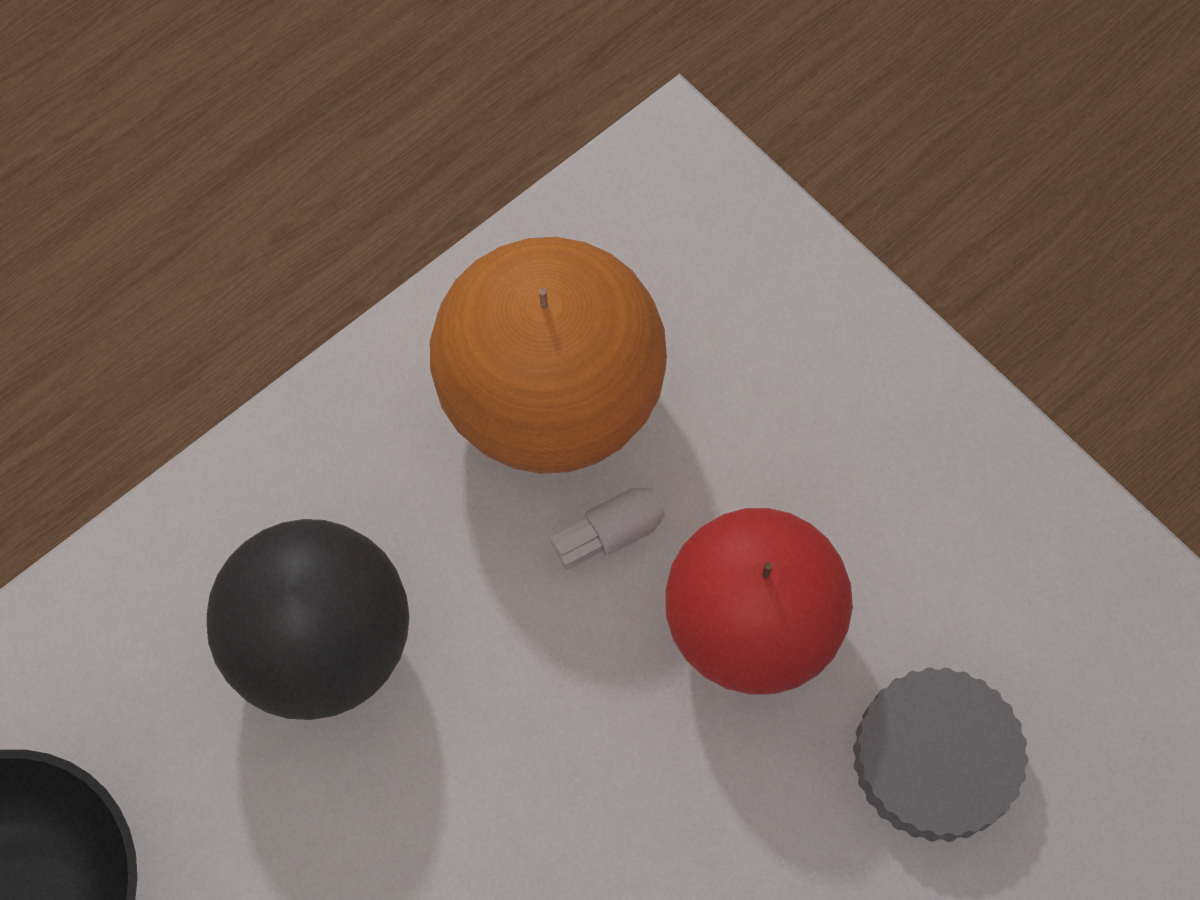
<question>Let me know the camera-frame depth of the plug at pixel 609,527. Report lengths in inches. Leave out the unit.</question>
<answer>22.6</answer>
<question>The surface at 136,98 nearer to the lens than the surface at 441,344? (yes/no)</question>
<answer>no</answer>
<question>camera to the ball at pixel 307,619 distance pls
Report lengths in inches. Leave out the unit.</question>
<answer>20.1</answer>
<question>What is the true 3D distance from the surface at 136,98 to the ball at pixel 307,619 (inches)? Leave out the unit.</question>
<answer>45.3</answer>
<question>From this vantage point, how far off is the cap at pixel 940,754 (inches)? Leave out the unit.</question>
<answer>21.4</answer>
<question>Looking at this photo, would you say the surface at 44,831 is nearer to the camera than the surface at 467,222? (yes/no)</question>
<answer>yes</answer>
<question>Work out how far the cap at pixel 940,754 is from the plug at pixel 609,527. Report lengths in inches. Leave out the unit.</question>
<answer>5.4</answer>
